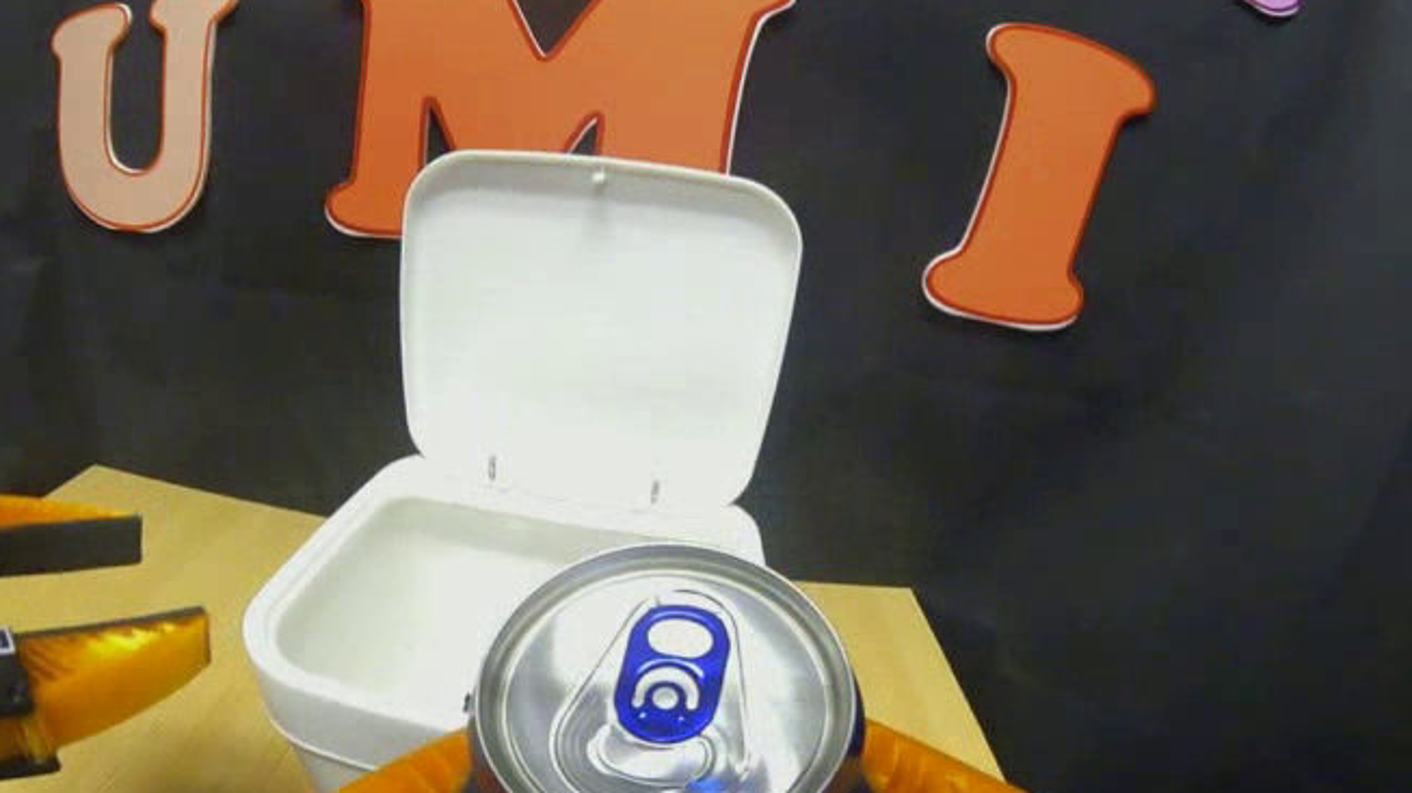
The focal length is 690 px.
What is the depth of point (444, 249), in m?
0.310
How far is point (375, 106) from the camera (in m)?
0.380
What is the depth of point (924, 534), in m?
0.553
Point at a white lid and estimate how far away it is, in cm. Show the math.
Position in the image: (597, 271)
Edge pixels: (401, 303), (782, 357)
Span in the image = √((782 - 401)² + (357 - 303)²) = 385 px
Physical span ≈ 19.0 cm
Distance = focal length × physical span / span in the image = 690 × 19.0 / 385 = 34.1 cm
